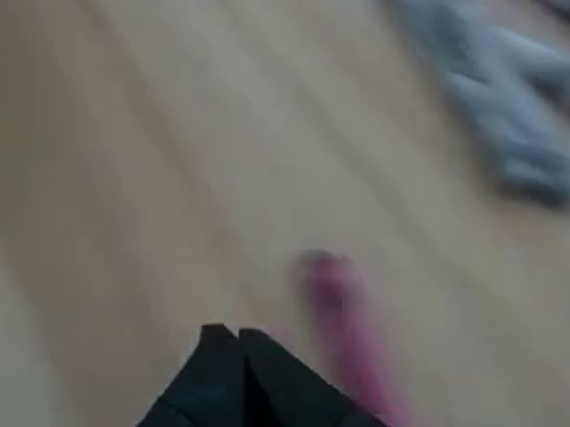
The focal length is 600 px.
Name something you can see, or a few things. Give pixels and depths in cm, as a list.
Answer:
- maroon crayon (350, 341): 13.2 cm

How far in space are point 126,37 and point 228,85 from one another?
3.6 centimetres

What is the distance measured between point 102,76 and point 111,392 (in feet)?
0.295

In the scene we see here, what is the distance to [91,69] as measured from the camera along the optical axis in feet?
0.555

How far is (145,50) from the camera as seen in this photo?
0.173 m

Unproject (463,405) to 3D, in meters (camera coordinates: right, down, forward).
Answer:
(0.035, 0.039, 0.127)

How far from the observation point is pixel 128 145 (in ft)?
0.512

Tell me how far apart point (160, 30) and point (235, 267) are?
80 mm

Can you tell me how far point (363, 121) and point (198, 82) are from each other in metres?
0.046

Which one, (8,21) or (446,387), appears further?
(8,21)

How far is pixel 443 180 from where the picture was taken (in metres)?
0.154

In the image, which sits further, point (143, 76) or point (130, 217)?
point (143, 76)

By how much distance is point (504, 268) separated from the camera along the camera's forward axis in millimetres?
143

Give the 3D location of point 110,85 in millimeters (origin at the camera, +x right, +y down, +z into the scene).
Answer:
(-49, -36, 166)

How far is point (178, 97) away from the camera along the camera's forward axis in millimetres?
165

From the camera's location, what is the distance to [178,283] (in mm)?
137

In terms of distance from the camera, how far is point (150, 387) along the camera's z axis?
12.5 cm
